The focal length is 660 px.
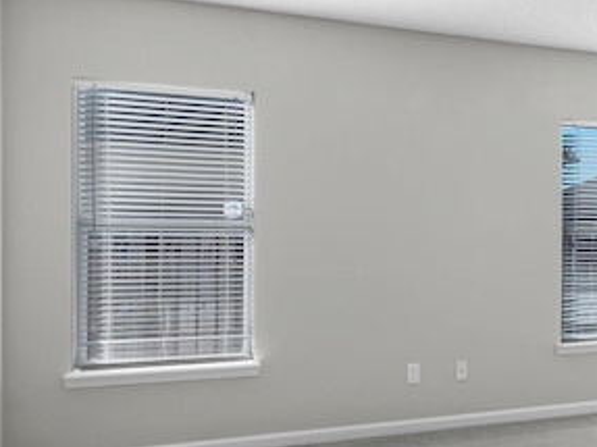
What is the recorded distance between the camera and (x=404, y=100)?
409cm

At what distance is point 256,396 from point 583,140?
9.12 feet

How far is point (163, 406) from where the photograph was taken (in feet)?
12.4

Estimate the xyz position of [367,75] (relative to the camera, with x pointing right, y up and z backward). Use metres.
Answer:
(0.43, 0.89, -4.05)

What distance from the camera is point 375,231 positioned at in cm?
403

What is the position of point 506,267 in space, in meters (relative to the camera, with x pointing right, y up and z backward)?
(1.38, -0.29, -4.20)

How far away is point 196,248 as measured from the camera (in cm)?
389

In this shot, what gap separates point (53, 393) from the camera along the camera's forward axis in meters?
3.69

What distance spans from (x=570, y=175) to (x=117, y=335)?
120 inches

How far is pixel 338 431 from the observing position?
394 cm

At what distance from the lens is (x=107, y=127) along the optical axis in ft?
12.5

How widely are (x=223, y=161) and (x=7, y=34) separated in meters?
1.20

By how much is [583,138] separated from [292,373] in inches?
101

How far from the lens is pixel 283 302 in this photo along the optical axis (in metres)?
3.91

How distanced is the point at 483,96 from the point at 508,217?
805 mm

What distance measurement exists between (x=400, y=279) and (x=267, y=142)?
3.75ft

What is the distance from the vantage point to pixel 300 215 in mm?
3936

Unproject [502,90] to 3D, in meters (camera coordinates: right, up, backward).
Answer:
(1.35, 0.88, -4.23)
